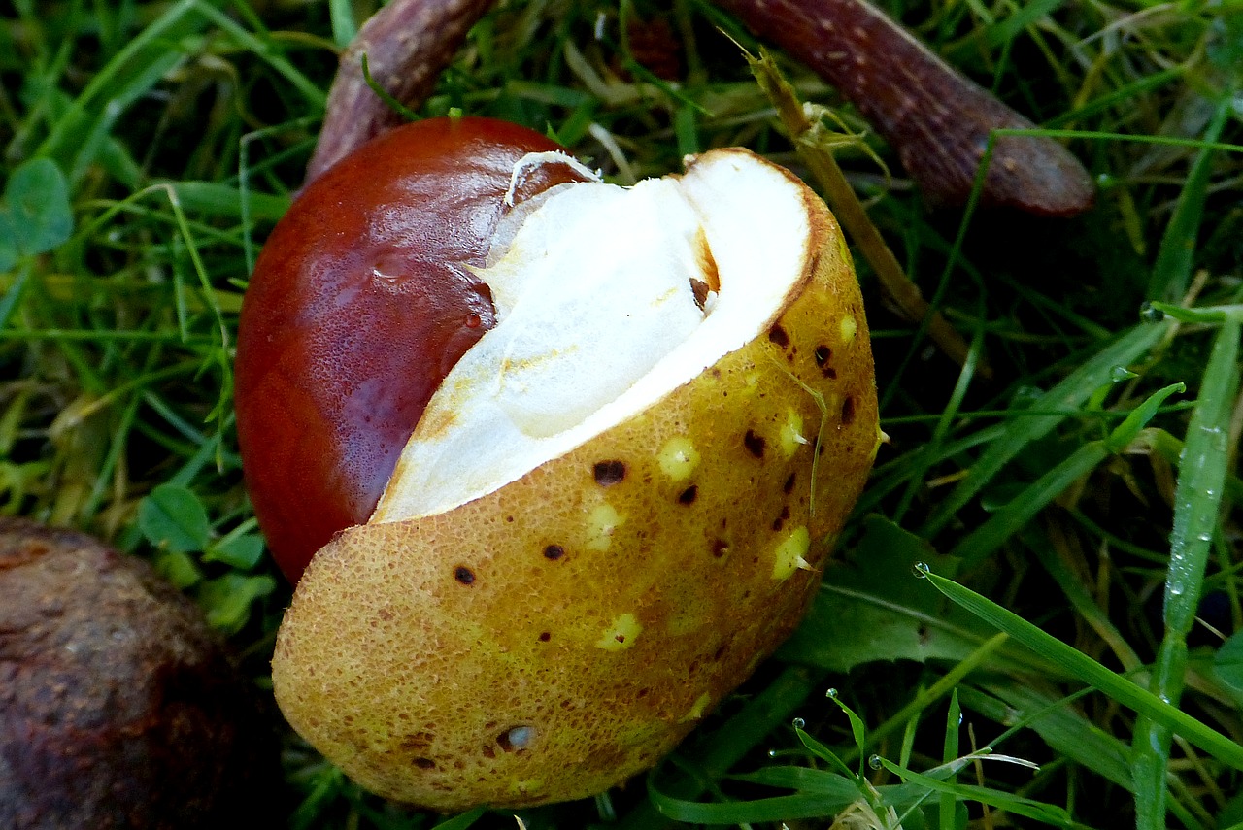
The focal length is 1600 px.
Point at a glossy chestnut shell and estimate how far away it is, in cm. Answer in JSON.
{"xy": [367, 318], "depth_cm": 10.9}
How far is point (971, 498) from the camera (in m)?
0.14
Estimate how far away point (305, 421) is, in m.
0.11
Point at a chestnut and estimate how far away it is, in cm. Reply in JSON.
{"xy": [541, 451], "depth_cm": 10.3}
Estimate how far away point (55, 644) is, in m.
0.12
